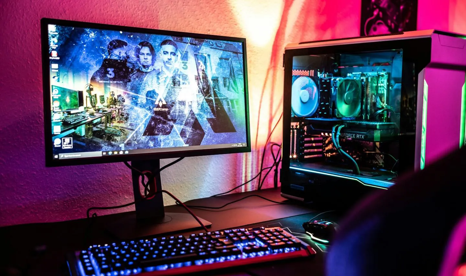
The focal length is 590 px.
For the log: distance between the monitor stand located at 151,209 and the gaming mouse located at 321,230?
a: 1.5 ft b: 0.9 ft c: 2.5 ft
a
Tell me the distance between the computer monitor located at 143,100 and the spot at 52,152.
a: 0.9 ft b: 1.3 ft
a
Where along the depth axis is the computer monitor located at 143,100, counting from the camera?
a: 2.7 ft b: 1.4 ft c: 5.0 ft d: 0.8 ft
c
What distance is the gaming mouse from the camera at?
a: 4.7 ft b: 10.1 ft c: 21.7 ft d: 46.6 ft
a
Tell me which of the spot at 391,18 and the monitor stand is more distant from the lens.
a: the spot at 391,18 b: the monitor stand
a
